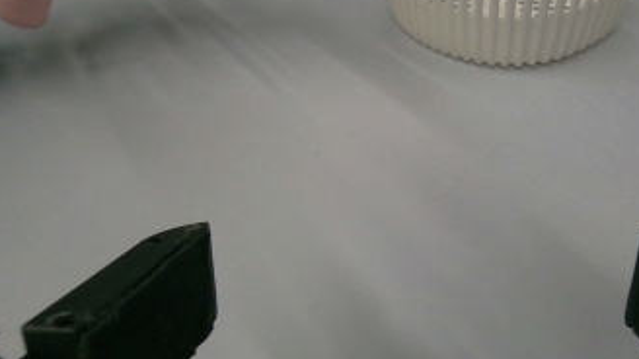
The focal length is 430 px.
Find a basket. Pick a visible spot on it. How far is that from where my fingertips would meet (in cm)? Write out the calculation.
Where the fingertips would meet: pixel (410, 229), depth ~ 11.2 cm
Basket: pixel (505, 18), depth ~ 21.0 cm
Forward = object depth - fingertip depth = 21.0 - 11.2 = 9.8 cm
Right of the fingertips ~ 5.5 cm
Down from the fingertips ~ -9.9 cm
Straight-line distance = sqrt(forward**2 + right**2 + down**2) = sqrt(9.8**2 + 5.5**2 + (-9.9)**2) = 15.0 cm
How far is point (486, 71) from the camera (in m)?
0.24
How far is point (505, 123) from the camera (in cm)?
21.3
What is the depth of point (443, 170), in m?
0.20
